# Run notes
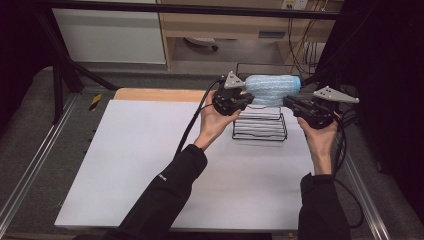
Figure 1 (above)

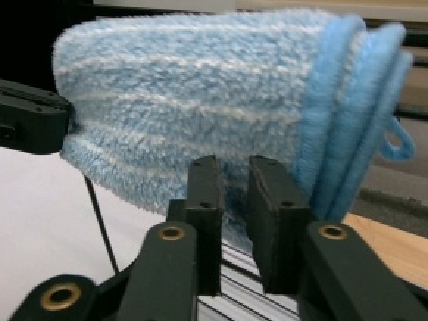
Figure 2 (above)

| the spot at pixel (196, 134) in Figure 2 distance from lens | 0.131 m |
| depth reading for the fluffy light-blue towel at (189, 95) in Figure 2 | 0.130 m |
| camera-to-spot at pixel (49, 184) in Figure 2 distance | 0.500 m |
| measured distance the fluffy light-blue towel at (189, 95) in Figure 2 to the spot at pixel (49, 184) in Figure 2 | 0.452 m |
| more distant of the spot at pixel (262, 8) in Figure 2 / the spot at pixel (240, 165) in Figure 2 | The spot at pixel (262, 8) in Figure 2 |
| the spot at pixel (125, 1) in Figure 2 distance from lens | 1.518 m |
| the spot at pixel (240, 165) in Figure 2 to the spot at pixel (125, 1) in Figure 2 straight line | 1.652 m |
